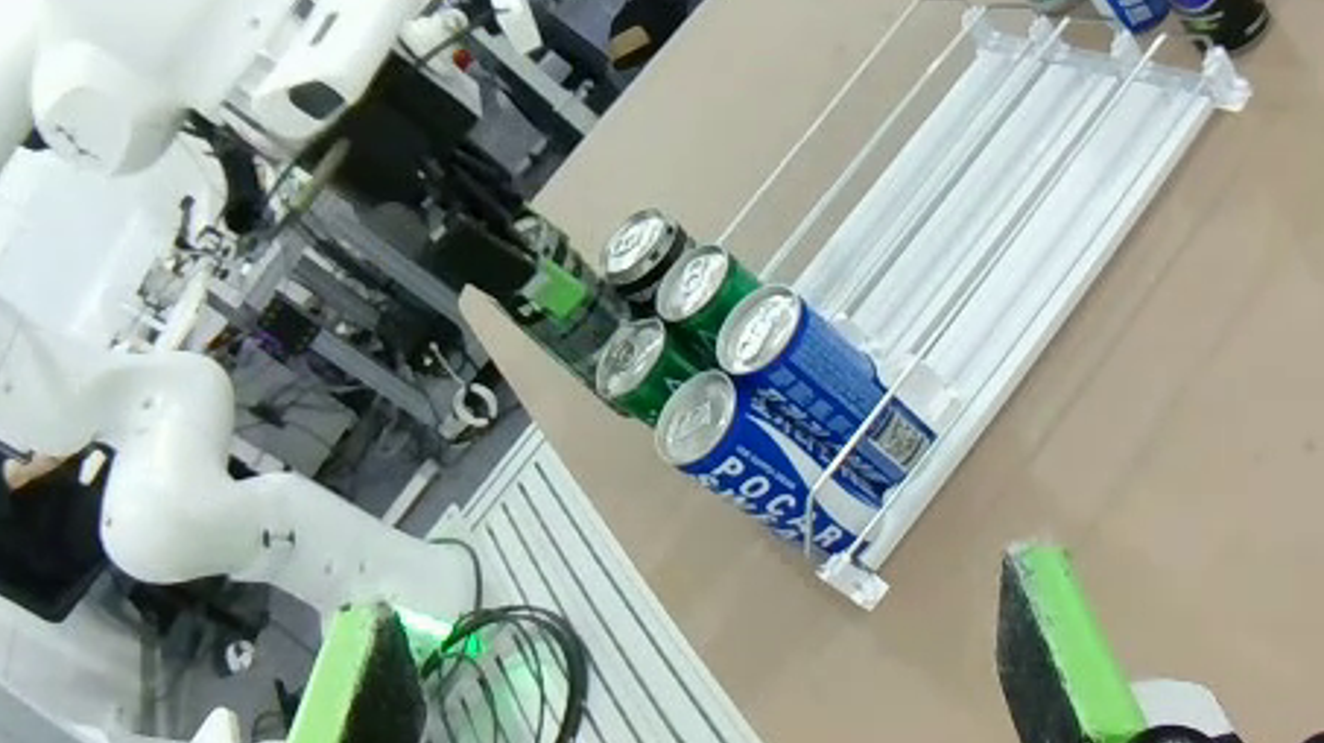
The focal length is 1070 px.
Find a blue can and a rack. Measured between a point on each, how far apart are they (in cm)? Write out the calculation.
Blue can: at (711, 431), depth ≈ 50.9 cm
Rack: at (1009, 159), depth ≈ 68.8 cm
Difference across the image ≈ 24.2 cm
Depth difference = 68.8 - 50.9 = 17.9 cm
Straight-line distance = √(difference across the image² + depth difference²) = √(24.2² + 17.9²) = 30.1 cm
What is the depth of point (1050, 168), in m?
0.659
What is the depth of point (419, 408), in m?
2.807
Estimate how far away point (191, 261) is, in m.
2.567
